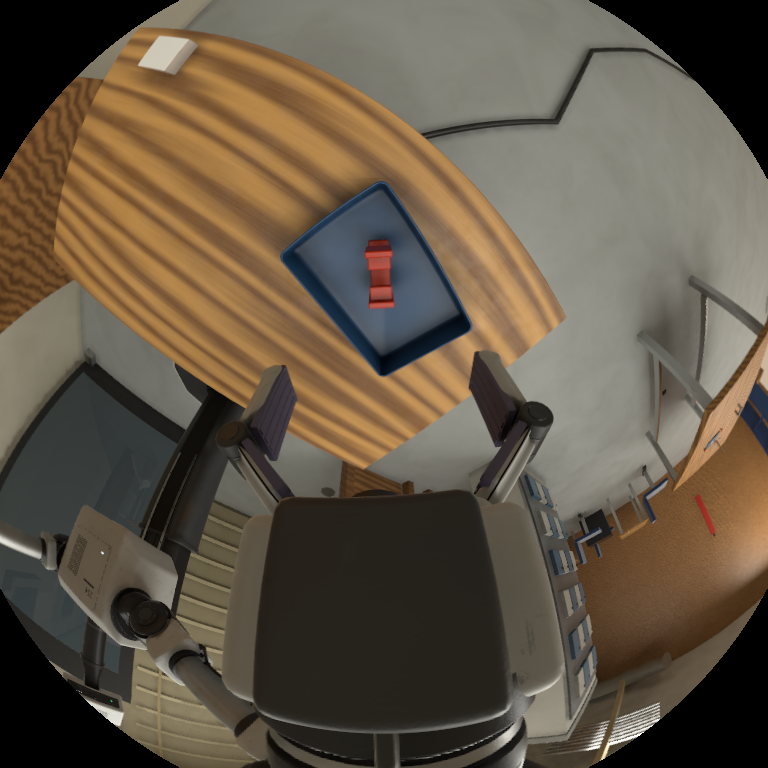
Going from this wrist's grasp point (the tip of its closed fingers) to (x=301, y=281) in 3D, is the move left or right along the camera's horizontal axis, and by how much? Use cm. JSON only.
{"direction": "left", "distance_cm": 9.7}

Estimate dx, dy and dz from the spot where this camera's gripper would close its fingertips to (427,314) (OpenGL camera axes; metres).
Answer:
(0.064, 0.096, -0.230)

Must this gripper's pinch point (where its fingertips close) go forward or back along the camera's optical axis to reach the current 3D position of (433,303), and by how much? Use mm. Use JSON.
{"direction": "forward", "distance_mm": 219}

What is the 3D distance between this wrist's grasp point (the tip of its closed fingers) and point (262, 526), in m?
0.098

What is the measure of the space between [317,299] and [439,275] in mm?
164

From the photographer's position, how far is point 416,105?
54.0cm

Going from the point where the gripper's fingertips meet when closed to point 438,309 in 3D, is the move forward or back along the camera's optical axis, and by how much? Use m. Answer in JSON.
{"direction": "forward", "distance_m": 0.225}

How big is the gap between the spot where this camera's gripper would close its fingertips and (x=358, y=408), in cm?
35.5

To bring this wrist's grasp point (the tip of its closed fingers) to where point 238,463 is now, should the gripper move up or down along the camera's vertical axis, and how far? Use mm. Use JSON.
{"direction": "down", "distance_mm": 36}

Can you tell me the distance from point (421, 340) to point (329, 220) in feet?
0.700

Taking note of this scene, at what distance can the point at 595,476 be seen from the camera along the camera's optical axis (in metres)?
2.238

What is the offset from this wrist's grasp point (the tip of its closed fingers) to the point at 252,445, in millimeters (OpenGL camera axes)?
(-47, -28, 49)

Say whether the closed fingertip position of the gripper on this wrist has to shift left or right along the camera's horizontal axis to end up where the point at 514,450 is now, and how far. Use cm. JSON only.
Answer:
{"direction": "right", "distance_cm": 4.6}

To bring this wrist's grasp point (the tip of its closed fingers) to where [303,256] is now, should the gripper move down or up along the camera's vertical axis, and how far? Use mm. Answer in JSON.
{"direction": "up", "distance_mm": 164}

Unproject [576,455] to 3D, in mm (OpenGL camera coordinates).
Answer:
(1750, -650, -1875)

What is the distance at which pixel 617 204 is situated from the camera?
2.184 feet

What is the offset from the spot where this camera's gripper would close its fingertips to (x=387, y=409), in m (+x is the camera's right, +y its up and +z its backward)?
(0.008, -0.052, -0.351)

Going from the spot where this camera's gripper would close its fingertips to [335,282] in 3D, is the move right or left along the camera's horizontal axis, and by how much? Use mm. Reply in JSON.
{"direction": "left", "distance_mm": 64}

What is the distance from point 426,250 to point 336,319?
0.484 feet

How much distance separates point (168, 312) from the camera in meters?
0.340
